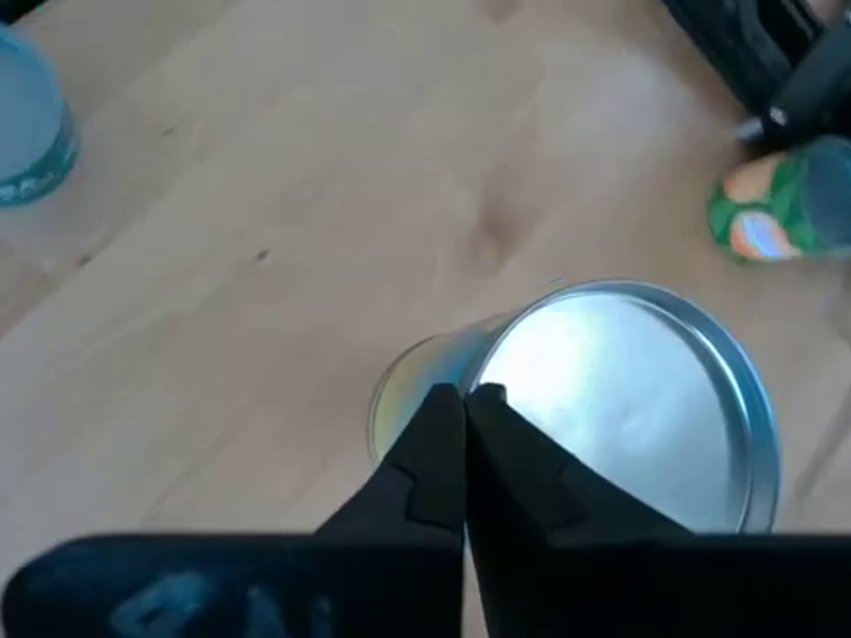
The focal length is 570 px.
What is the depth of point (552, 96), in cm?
32.8
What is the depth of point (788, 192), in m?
0.312
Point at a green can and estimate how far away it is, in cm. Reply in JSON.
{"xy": [796, 199], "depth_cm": 30.9}
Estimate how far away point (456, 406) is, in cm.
9.3
